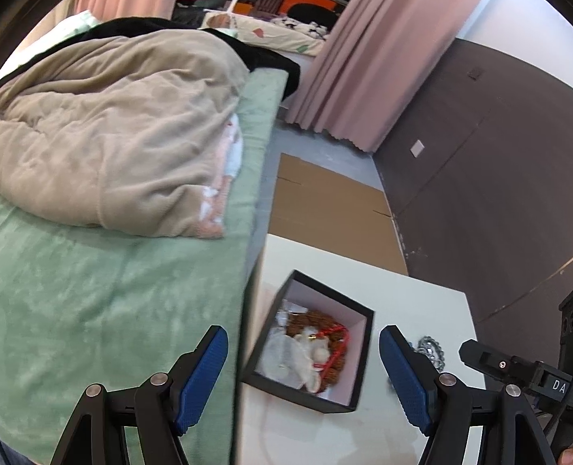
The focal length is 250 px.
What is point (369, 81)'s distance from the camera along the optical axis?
1260mm

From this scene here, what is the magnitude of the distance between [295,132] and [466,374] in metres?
1.58

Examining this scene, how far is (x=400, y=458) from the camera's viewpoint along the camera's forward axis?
0.608 feet

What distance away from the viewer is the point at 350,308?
257mm

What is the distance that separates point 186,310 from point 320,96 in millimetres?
1472

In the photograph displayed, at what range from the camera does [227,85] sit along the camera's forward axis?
48.8cm

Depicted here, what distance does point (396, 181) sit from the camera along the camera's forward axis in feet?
4.54

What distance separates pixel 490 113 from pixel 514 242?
0.61 metres

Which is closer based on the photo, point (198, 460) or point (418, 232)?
point (198, 460)

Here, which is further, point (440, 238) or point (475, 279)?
point (440, 238)

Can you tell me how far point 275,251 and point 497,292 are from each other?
30.40 inches

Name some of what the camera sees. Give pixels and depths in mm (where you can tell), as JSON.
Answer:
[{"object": "black box", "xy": [306, 400], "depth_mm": 186}, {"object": "brown bead bracelet", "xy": [314, 319]}, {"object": "dark wall", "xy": [503, 183], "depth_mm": 657}, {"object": "green sheet", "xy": [77, 285]}]

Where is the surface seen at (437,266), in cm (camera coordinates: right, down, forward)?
(63.5, 12.9, 90.6)

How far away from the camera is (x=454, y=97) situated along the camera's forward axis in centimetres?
97.6

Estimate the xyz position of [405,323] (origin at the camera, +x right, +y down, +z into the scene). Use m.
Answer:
(0.180, 0.135, 0.328)

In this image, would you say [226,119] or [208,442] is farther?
[226,119]

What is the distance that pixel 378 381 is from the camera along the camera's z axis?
256 millimetres

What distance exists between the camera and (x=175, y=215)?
288 mm
